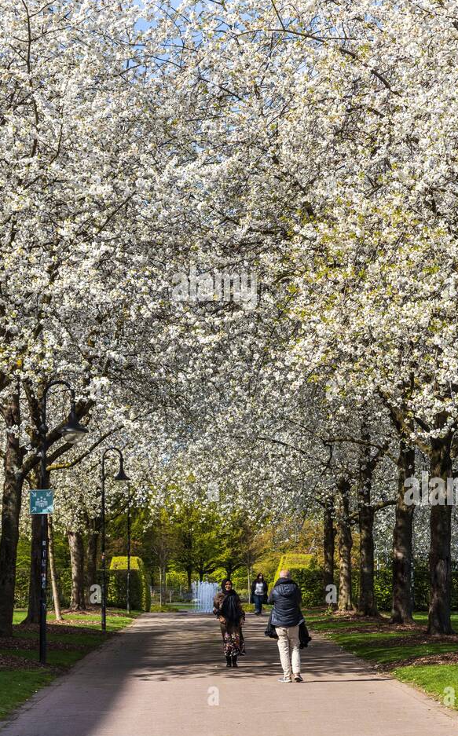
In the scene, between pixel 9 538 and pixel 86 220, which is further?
pixel 9 538

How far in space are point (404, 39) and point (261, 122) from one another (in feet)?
10.7

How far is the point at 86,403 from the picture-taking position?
23.8 m

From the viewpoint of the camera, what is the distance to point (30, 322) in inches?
721

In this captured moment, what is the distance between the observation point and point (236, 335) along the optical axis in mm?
21276

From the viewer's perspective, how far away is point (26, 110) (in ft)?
64.9

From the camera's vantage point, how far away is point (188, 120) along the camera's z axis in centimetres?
2028

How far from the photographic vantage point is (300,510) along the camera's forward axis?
37675mm

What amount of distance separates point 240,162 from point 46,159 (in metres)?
3.39

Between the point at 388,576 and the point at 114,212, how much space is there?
3344cm

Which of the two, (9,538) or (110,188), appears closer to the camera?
(110,188)

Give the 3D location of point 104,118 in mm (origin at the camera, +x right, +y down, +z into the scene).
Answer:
(-2065, -4129, 18566)

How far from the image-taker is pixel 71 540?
43771mm

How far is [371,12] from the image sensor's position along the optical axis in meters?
18.0

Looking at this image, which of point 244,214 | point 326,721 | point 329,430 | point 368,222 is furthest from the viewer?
point 329,430

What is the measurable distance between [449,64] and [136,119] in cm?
593

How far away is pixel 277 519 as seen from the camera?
41.3m

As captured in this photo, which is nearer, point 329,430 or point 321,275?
point 321,275

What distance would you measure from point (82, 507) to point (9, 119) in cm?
2748

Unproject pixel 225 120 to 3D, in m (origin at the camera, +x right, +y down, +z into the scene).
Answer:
(-0.05, -4.29, 19.49)

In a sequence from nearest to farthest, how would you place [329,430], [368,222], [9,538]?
1. [368,222]
2. [9,538]
3. [329,430]

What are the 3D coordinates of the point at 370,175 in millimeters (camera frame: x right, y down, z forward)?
(2389, -3251, 19063)

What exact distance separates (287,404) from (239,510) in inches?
550
